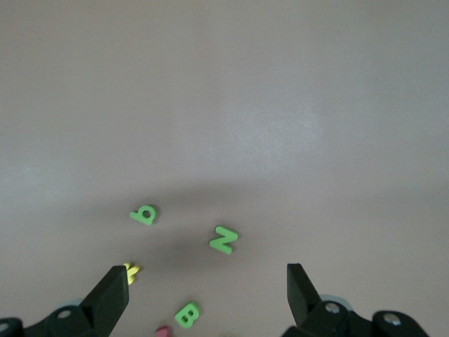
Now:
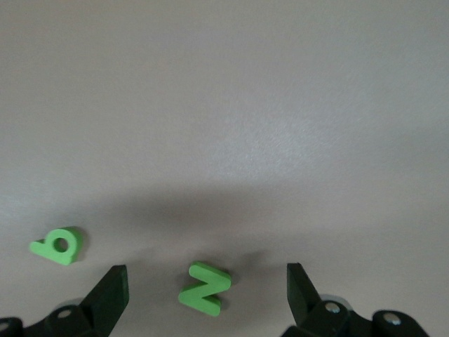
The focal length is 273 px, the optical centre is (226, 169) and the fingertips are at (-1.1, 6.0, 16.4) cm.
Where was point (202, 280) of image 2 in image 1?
[222, 234]
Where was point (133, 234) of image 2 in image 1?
[184, 209]
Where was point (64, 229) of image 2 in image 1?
[148, 206]
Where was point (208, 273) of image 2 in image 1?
[225, 231]
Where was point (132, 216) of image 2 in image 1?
[183, 198]
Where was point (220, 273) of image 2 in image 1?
[232, 233]
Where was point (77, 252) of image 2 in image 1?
[155, 218]
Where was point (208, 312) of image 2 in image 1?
[225, 252]
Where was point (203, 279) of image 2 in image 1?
[223, 234]
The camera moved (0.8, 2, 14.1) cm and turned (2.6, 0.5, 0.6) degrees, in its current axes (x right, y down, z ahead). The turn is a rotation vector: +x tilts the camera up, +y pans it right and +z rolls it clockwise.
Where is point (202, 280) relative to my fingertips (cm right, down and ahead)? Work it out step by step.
Match in image 1: (222, 234)
Lens distortion: small
Corrected for the turn = (222, 234) rotated by (-2.6, -0.5, -0.6) degrees = (220, 247)
Disparity in y = 247 - 280 = -33 px
Pixels from centre = 247 - 169 = 78 px
Depth = (focal length * move down - pixels from centre * move ahead) / disparity = (273 * 2 - 78 * 14.1) / (-33) = (546 - 1099.8) / (-33) = -553.8 / (-33) = 16.8 cm
Right of the camera = (x - centre x) * depth / focal length = (202 - 226) * 16.8 / 273 = -1.5 cm
Down from the camera = (y - centre y) * depth / focal length = (280 - 169) * 16.8 / 273 = 6.8 cm
Offset = (right, down, depth) - fingertips = (-1.5, 6.8, 16.8) - (-1.1, 6.0, 16.4) = (-0.4, 0.8, 0.4) cm
Between the fingers? yes
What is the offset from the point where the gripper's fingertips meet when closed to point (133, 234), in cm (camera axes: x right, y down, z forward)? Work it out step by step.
Match in image 1: (184, 209)
Lens distortion: small
Corrected for the turn = (184, 209) rotated by (-2.6, -0.5, -0.6) degrees = (182, 222)
Disparity in x = 182 - 133 = 49 px
Pixels from centre = 182 - 226 = -44 px
Depth = (focal length * move right - pixels from centre * move ahead) / disparity = (273 * 0.8 - (-44) * 14.1) / 49 = (218.4 - (-620.4)) / 49 = 838.8 / 49 = 17.1 cm
Right of the camera = (x - centre x) * depth / focal length = (133 - 226) * 17.1 / 273 = -5.8 cm
Down from the camera = (y - centre y) * depth / focal length = (234 - 169) * 17.1 / 273 = 4.1 cm
Offset = (right, down, depth) - fingertips = (-5.8, 4.1, 17.1) - (-1.1, 6.0, 16.4) = (-4.7, -1.9, 0.7) cm
Between the fingers? no
